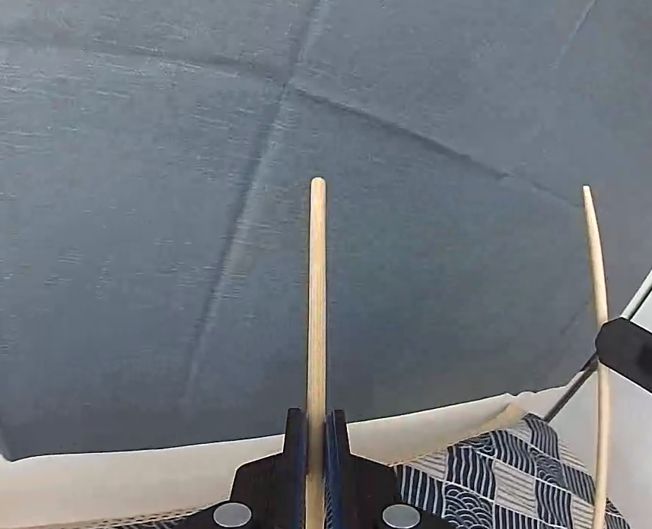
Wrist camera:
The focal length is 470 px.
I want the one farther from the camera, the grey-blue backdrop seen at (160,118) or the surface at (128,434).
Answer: It would be the surface at (128,434).
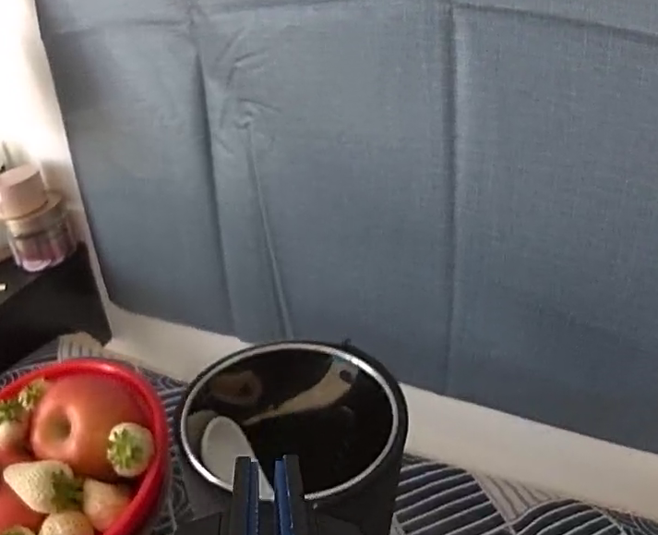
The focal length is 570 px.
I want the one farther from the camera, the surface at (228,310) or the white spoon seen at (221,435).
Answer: It would be the surface at (228,310).
